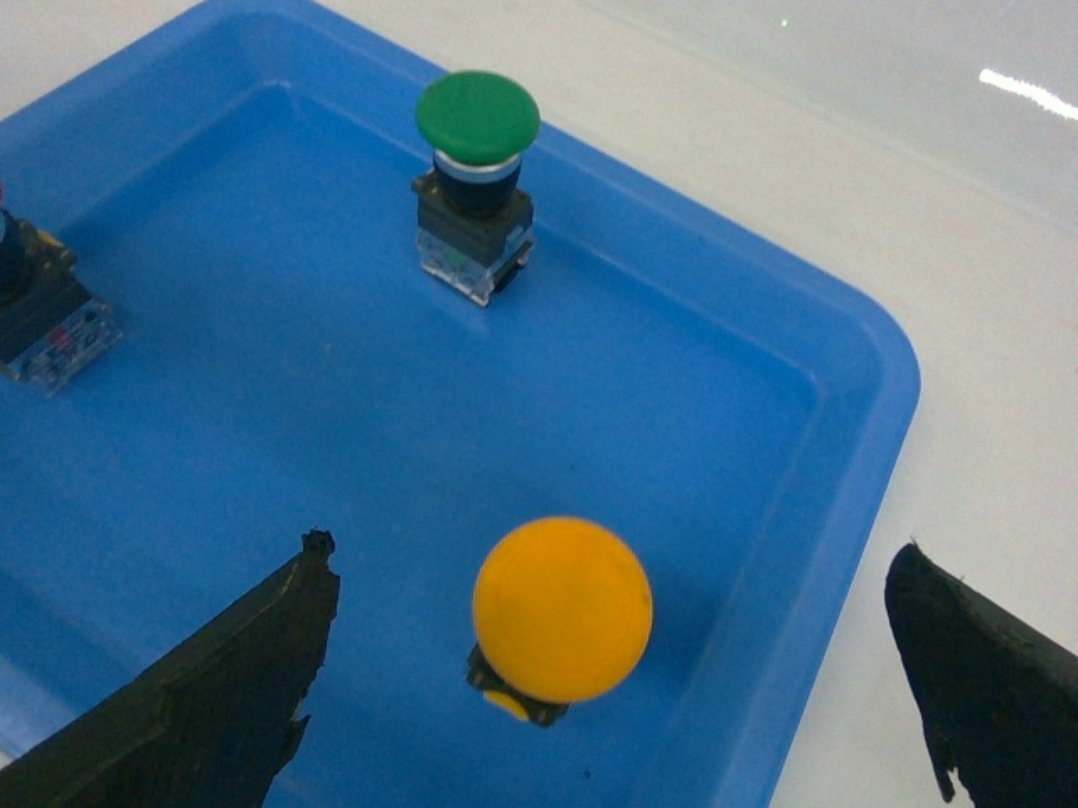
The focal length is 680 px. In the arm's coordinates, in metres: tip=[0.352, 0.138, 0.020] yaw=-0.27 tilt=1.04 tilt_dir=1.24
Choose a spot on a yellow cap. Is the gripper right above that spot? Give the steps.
Yellow cap: at (560, 608)
Where the gripper would land: (572, 627)
Error right in the picture ~ -0.003 m
Error up in the picture ~ 0.003 m
Picture right, in the arm's axes = (cos(yaw), sin(yaw)) = (cos(-0.27), sin(-0.27)) = (0.964, -0.267)
Picture up, in the arm's axes = (-sin(yaw), cos(yaw)) = (0.267, 0.964)
Move = error right * picture right + error up * picture up = -0.003 * (0.964, -0.267) + 0.003 * (0.267, 0.964) = (-0.002, 0.004) m
New position = tip + move = (0.352, 0.138) + (-0.002, 0.004) = (0.350, 0.142) m
Distance to move = sqrt((-0.002)**2 + 0.004**2) = 0.004 m
Lined up (within 0.02 m)? 0.004 < 0.02, so yes
